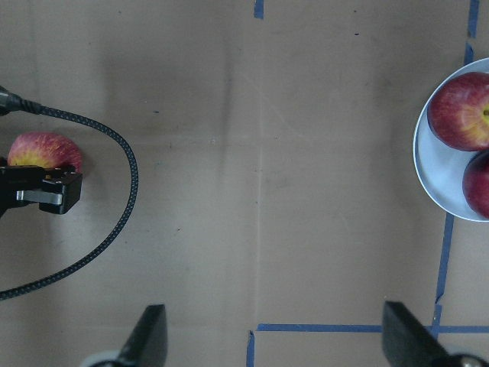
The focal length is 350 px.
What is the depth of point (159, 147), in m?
0.413
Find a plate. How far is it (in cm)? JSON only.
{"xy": [440, 164], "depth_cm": 41.1}
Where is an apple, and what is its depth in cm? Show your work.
Pixel: (459, 106)
Opposite edges: (458, 76), (458, 148)
Size in the image = 148 - 76 = 72 px
Real size ≈ 7.2 cm
Depth = focal length × real size / size in the image = 350 × 7.2 / 72 = 35.0 cm
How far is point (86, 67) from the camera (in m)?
0.398
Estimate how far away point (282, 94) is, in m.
0.403
